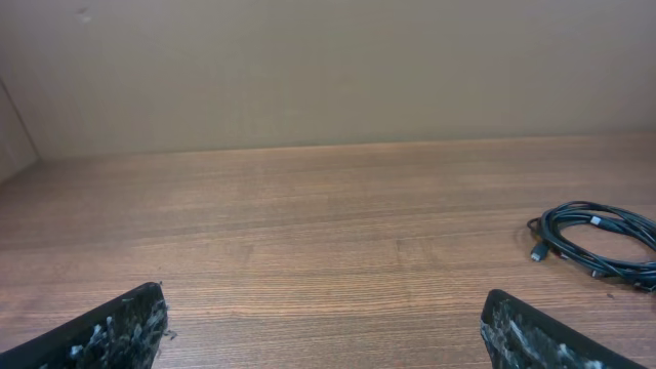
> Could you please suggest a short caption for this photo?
Coiled cable on a wooden tabletop
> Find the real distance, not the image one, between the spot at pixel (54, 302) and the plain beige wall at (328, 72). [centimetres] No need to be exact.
roughly 48 cm
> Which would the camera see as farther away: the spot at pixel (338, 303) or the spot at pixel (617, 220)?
Probably the spot at pixel (617, 220).
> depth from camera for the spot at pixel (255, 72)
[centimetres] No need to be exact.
57 cm.
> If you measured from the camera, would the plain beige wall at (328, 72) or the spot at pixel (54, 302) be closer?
It's the spot at pixel (54, 302).
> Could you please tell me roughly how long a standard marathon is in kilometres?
About 42 kilometres
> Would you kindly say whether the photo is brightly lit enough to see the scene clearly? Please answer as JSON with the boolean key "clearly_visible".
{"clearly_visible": true}
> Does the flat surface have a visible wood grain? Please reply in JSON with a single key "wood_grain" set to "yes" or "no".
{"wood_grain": "yes"}
